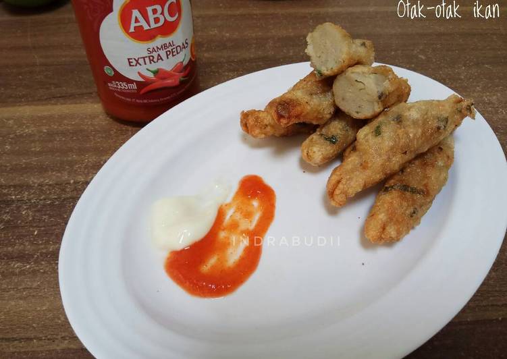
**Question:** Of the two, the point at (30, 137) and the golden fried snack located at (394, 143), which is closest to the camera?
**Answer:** In this photo, of the point at (30, 137) and the golden fried snack located at (394, 143), the one closer to the camera is the golden fried snack located at (394, 143).

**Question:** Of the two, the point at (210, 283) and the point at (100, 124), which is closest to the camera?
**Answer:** In this photo, of the point at (210, 283) and the point at (100, 124), the one closer to the camera is the point at (210, 283).

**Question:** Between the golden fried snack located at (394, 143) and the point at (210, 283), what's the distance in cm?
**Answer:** Taking depth into account, the golden fried snack located at (394, 143) and the point at (210, 283) are 12 centimeters apart.

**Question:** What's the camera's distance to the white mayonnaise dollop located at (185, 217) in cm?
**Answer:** From the viewpoint of this photo, the white mayonnaise dollop located at (185, 217) is 37 centimeters away.

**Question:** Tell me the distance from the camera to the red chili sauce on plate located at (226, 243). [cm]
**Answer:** In this image, the depth of the red chili sauce on plate located at (226, 243) is roughly 36 centimeters.

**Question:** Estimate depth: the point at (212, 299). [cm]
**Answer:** The camera is separated from the point at (212, 299) by 34 centimeters.

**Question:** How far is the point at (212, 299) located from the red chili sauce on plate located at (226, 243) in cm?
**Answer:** The Euclidean distance from the point at (212, 299) to the red chili sauce on plate located at (226, 243) measures 3 centimeters.

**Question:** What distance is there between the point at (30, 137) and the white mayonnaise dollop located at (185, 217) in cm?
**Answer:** The straight-line distance between the point at (30, 137) and the white mayonnaise dollop located at (185, 217) is 14 centimeters.

